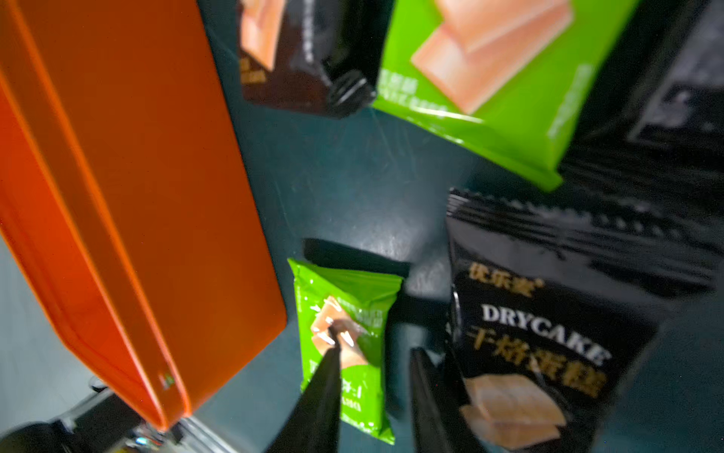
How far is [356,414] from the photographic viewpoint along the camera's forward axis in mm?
111

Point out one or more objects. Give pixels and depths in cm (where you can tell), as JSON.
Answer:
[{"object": "black packet", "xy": [540, 333]}, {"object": "green packet", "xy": [353, 299], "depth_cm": 9.3}]

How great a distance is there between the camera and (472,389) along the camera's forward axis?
7.5 cm

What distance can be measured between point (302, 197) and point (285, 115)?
0.103ft

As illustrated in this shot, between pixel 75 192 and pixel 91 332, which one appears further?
pixel 91 332

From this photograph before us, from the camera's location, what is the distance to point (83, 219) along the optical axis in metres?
0.079

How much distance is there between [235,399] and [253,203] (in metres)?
0.177

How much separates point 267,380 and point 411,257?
5.75 inches

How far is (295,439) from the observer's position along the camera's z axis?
2.50 inches

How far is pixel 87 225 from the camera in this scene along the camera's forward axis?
0.080 meters

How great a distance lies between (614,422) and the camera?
0.075m

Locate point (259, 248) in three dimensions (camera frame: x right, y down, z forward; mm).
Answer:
(-53, 12, 128)

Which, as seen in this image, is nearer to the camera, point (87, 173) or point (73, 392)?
point (87, 173)

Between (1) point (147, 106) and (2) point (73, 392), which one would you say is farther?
(2) point (73, 392)

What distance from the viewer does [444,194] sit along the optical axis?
8.0 cm

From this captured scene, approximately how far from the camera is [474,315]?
0.070 metres

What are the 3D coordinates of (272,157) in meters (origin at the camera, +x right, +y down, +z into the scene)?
(-0.041, -0.027, 0.112)

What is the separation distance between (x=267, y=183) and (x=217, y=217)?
0.084 feet
